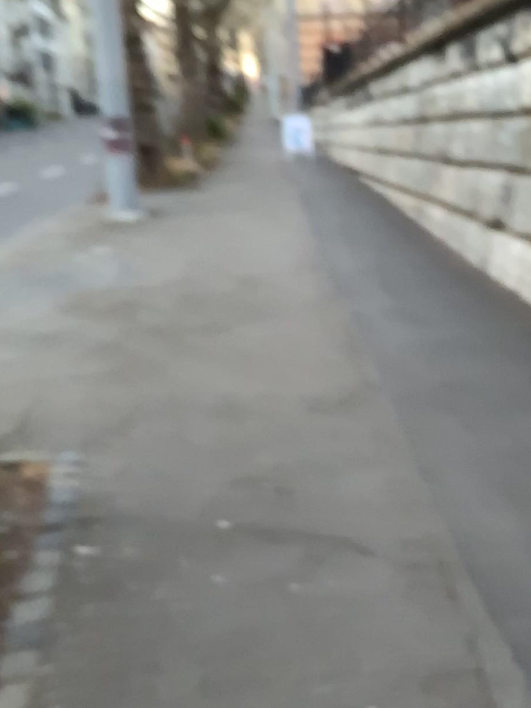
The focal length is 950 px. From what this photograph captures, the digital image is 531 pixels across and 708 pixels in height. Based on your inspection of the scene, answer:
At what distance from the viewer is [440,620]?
269 centimetres

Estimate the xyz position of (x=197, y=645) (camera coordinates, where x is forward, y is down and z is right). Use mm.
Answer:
(2691, 817, -190)

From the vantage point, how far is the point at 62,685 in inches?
103

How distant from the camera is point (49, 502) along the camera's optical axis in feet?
12.1

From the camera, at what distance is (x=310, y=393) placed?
4671mm

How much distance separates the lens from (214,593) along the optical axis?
2947mm

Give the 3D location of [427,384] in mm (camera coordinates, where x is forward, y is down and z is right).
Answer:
(4704, 154, 812)

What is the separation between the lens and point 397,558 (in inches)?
120

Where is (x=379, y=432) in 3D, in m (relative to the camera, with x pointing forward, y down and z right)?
(4.13, 0.34, 0.50)

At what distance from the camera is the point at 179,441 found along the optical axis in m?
4.20

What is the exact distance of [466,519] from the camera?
3.28 metres

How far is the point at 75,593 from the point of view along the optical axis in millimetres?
3039
